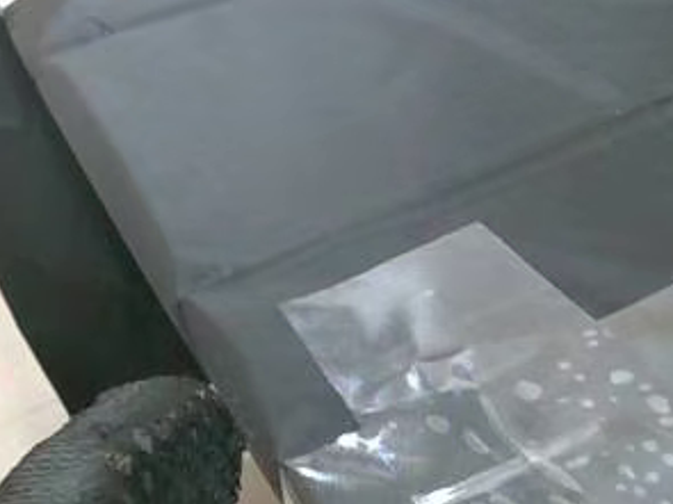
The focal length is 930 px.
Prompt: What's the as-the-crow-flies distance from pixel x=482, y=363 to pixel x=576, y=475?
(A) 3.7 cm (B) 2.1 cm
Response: (A) 3.7 cm

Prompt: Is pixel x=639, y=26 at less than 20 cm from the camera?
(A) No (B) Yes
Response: (A) No

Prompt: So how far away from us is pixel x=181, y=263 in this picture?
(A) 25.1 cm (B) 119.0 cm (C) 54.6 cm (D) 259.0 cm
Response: (A) 25.1 cm

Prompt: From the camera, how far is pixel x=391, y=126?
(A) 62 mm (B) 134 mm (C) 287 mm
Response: (C) 287 mm

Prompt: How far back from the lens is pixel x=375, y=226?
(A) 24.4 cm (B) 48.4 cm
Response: (A) 24.4 cm

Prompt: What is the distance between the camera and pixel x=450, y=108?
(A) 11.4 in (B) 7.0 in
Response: (A) 11.4 in

